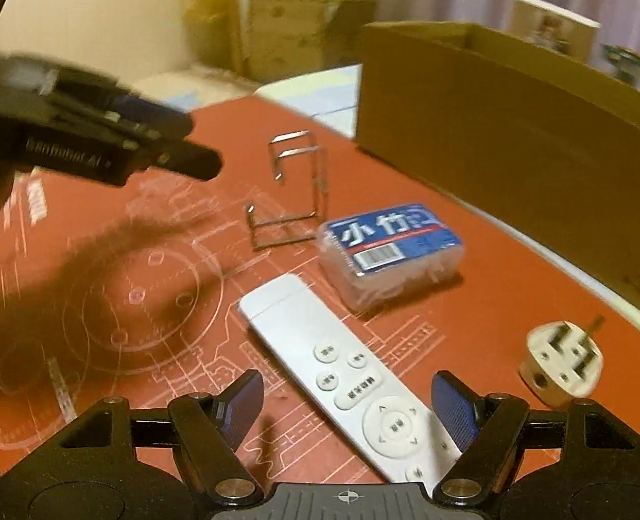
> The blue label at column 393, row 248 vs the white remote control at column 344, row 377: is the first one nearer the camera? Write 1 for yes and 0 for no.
0
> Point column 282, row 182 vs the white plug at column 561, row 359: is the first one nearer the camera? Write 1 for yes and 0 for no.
0
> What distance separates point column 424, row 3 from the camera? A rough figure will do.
139 centimeters.
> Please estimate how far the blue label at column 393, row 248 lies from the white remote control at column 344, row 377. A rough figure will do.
8 centimeters.
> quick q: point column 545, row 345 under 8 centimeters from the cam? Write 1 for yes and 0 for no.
0
